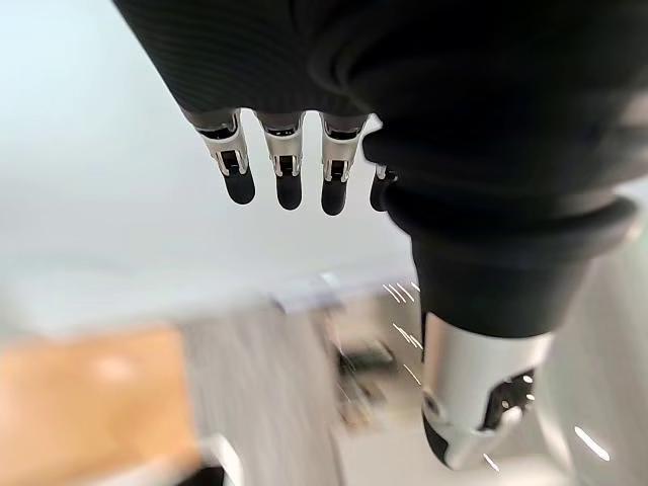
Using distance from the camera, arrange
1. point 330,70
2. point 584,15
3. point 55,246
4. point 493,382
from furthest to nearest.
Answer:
point 55,246 → point 493,382 → point 330,70 → point 584,15

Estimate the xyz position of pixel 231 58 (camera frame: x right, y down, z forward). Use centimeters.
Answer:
(-2.4, -4.9, 7.7)

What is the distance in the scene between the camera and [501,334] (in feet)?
0.326

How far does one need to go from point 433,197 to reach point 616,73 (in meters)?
0.037

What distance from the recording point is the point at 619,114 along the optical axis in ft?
0.172

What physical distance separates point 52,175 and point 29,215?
0.110 metres

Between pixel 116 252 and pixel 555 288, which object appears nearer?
pixel 555 288

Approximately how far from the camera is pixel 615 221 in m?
0.069

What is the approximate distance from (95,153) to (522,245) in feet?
2.283

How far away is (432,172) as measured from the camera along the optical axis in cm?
6.9

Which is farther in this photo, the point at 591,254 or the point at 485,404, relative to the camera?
the point at 485,404

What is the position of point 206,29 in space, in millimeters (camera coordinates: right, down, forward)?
(-28, -51, 71)

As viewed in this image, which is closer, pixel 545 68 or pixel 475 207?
pixel 545 68

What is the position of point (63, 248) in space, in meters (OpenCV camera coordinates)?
(-0.569, -0.027, 0.676)

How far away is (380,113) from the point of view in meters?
0.071

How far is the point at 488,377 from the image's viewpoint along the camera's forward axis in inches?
4.31

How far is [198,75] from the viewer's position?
83 mm

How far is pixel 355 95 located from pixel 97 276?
89.0 cm

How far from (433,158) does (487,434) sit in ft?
0.391

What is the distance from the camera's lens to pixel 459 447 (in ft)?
0.449

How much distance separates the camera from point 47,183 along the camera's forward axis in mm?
570

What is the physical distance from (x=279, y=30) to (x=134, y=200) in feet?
2.313

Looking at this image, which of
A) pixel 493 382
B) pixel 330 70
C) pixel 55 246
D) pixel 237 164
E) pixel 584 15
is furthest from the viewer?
pixel 55 246
